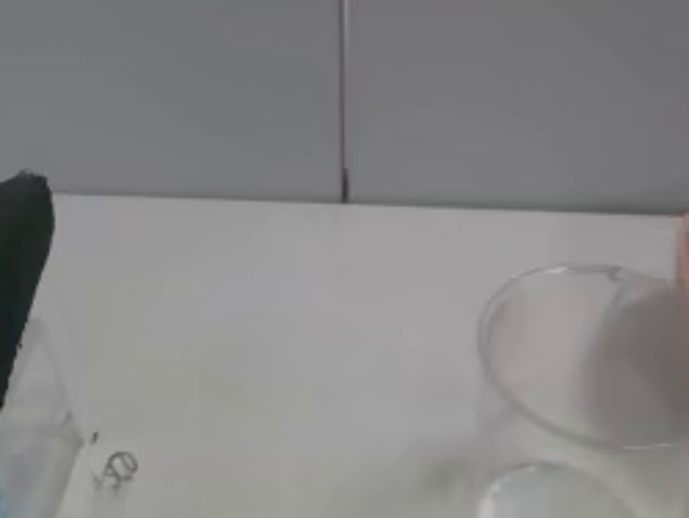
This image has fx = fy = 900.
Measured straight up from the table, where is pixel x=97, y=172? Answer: Measured up from the table, pixel x=97, y=172 is at 0.6 inches.
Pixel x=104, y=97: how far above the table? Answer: Measured up from the table, pixel x=104, y=97 is at 2.6 inches.
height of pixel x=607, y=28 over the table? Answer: Relative to the table, the height of pixel x=607, y=28 is 4.4 inches.
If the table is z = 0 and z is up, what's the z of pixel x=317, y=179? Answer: Measured up from the table, pixel x=317, y=179 is at 0.7 inches.
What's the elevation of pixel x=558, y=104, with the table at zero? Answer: Pixel x=558, y=104 is 2.7 inches above the table.
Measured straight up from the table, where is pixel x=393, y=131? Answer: Relative to the table, the height of pixel x=393, y=131 is 2.0 inches.
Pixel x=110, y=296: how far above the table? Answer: Measured up from the table, pixel x=110, y=296 is at 0.0 inches.
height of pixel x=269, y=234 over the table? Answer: Measured up from the table, pixel x=269, y=234 is at 0.0 inches.
